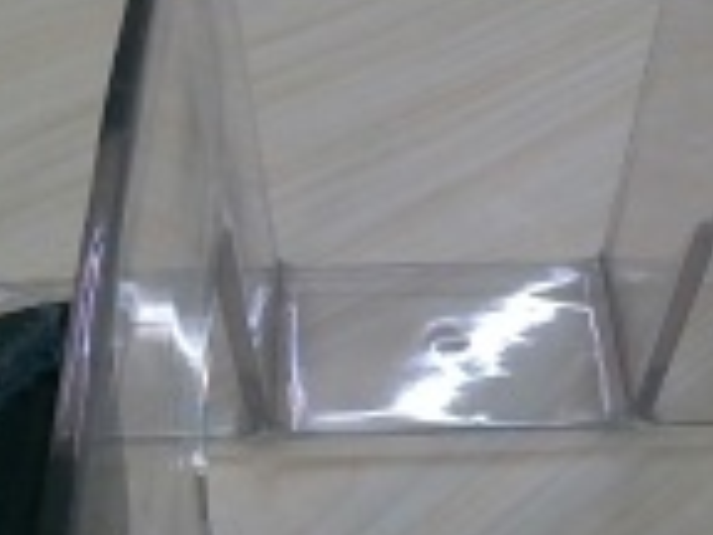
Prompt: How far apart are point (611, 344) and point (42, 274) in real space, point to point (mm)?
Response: Estimated: 138 millimeters.

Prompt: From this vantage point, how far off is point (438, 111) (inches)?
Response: Depth: 11.9 inches.

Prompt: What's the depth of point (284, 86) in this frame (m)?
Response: Somewhere near 0.311 meters.

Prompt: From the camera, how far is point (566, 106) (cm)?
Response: Point (566, 106) sits about 30.2 centimeters away.

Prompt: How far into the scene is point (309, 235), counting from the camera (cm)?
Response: The depth is 27.4 centimeters.

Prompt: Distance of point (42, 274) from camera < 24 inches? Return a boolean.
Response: true

